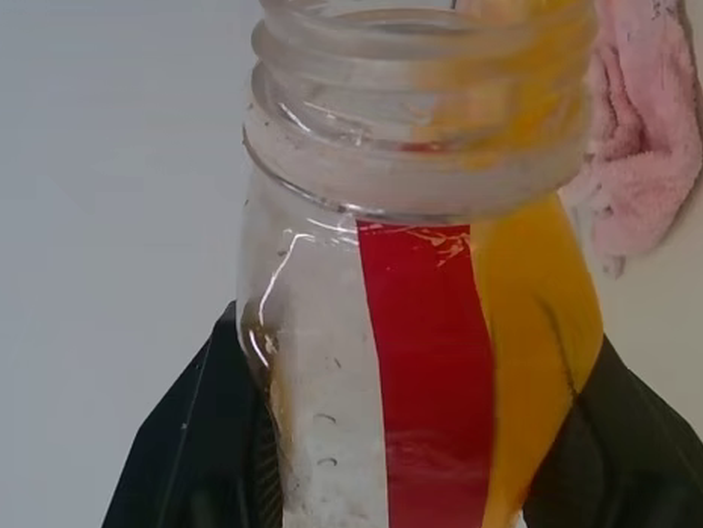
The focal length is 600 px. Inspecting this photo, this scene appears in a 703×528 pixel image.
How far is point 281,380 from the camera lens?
0.07 meters

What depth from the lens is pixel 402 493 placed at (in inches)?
2.79

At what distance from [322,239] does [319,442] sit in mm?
24

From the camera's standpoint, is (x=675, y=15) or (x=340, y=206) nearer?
(x=340, y=206)

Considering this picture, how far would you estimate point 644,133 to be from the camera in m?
0.35

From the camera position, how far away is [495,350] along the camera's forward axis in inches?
2.52

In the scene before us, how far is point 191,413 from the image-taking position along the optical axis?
0.07 metres

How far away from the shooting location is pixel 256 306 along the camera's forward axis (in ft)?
0.25

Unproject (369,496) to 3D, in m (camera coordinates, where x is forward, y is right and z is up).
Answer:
(0.073, 0.002, -0.028)

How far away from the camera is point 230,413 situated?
67 mm

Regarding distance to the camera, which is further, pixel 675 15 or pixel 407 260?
pixel 675 15

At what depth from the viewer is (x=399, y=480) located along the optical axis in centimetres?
7.0

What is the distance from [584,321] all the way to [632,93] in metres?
0.34

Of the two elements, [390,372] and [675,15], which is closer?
[390,372]

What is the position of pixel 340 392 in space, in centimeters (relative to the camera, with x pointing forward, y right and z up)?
(6.8, -0.1, -1.4)

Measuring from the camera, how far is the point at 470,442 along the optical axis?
65 millimetres

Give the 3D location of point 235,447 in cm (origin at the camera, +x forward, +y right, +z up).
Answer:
(6.4, -1.2, -1.9)

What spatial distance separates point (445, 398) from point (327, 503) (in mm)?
24

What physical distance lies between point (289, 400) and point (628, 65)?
1.192ft
